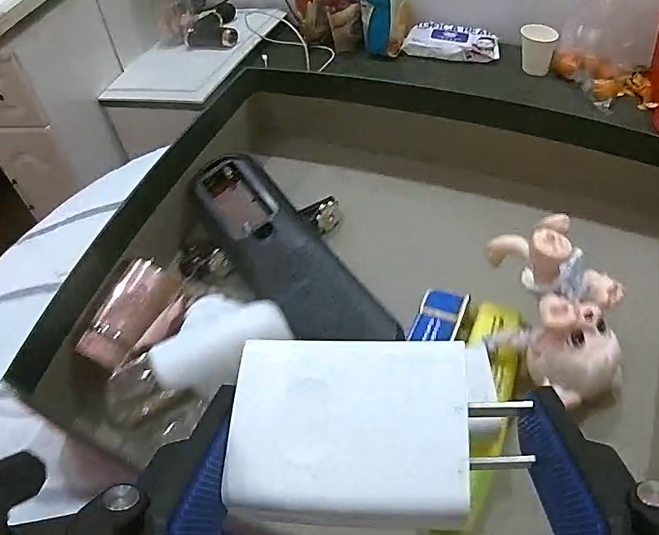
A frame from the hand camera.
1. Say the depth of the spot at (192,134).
Approx. 28.1 cm
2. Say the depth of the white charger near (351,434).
Approx. 10.4 cm
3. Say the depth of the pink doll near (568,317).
Approx. 17.5 cm
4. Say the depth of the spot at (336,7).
Approx. 95.8 cm
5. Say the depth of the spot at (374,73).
Approx. 95.9 cm
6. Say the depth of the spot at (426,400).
Approx. 10.6 cm
